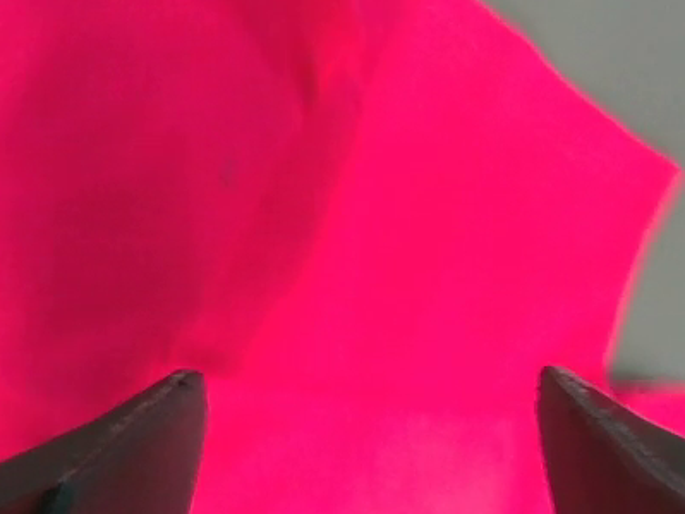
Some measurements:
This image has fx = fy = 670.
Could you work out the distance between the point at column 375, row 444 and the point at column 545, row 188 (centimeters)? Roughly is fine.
About 12 cm.
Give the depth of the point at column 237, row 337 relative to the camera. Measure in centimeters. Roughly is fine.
About 25 cm.
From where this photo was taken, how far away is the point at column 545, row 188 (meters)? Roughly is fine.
About 0.26 m.
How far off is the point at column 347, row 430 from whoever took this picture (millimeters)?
About 258 mm.
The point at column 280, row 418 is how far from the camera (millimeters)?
About 255 mm.
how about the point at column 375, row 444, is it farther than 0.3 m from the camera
No.
